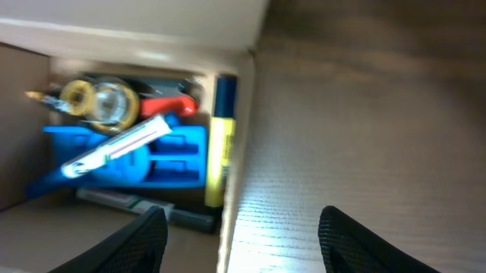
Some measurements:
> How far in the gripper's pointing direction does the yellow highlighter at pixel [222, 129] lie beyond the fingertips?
About 110 millimeters, forward only.
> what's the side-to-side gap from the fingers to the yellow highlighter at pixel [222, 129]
16 millimeters to the left to line up with the yellow highlighter at pixel [222, 129].
